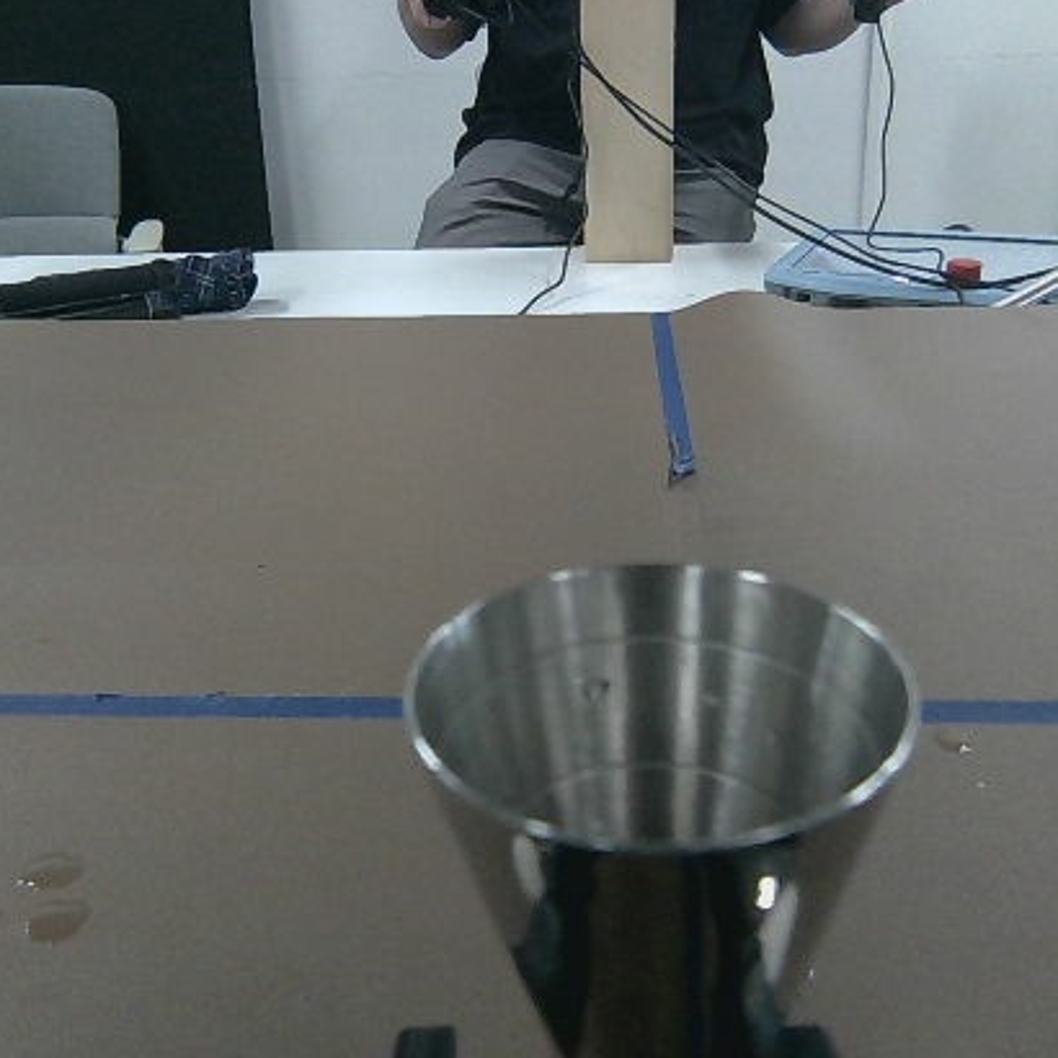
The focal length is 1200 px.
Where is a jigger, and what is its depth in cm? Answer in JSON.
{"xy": [661, 747], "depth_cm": 13.9}
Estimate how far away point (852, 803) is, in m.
0.101
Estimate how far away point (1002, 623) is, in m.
0.350
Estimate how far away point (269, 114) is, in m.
2.501
